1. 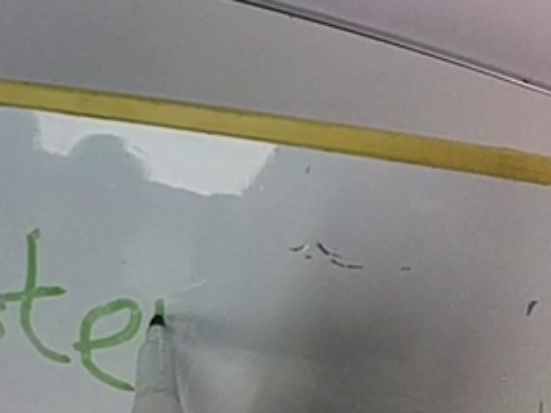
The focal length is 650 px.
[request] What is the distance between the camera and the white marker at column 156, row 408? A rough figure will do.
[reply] 10 cm
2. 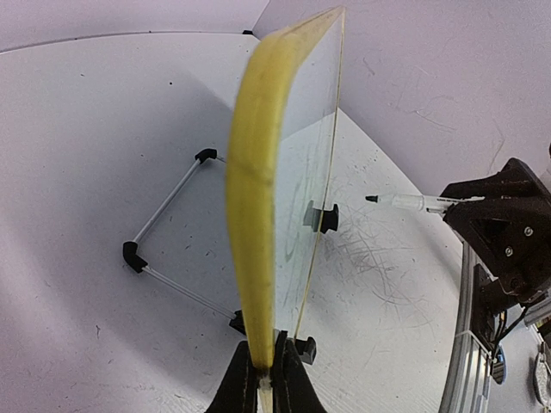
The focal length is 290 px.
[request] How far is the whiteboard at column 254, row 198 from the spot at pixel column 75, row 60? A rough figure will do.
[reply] 41 cm
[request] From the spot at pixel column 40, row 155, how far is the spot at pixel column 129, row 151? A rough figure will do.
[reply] 9 cm
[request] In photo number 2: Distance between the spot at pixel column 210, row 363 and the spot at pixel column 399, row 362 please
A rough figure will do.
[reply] 22 cm
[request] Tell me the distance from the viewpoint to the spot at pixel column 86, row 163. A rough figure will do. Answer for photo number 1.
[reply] 14 cm
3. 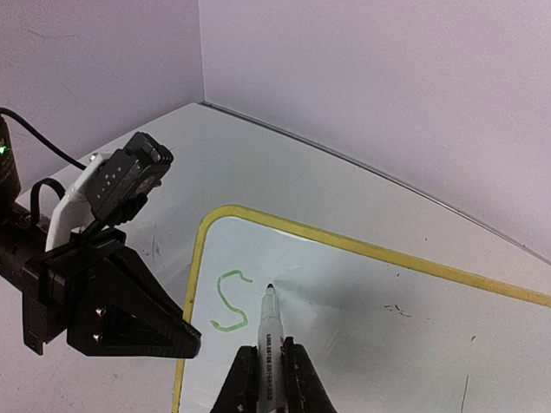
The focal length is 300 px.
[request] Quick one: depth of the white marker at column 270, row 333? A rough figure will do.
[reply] 9 cm
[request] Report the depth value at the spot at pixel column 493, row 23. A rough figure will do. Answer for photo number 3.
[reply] 29 cm
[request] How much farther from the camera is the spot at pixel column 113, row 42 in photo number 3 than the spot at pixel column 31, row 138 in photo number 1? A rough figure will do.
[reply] 35 cm
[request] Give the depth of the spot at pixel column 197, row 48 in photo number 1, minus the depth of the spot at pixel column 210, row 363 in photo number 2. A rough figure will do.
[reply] 31 cm
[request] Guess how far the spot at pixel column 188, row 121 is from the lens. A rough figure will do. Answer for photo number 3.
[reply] 66 cm
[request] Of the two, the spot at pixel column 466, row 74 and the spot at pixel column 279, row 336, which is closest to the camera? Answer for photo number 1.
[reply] The spot at pixel column 279, row 336
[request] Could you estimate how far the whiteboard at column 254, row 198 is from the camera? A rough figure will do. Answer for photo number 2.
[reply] 4 cm
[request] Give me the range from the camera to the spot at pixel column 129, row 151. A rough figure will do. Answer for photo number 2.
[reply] 27 cm
